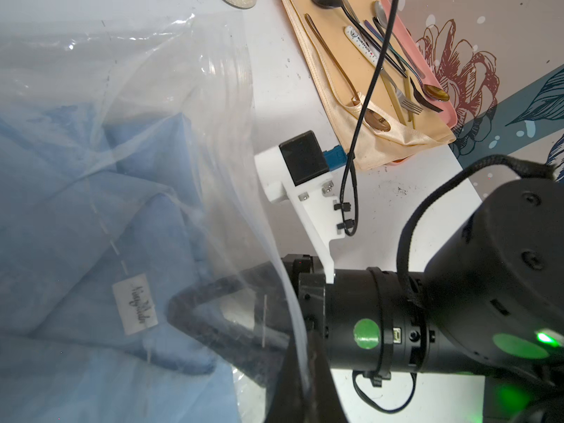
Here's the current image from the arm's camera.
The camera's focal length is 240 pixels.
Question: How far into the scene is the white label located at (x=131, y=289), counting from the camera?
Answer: Depth: 15 cm.

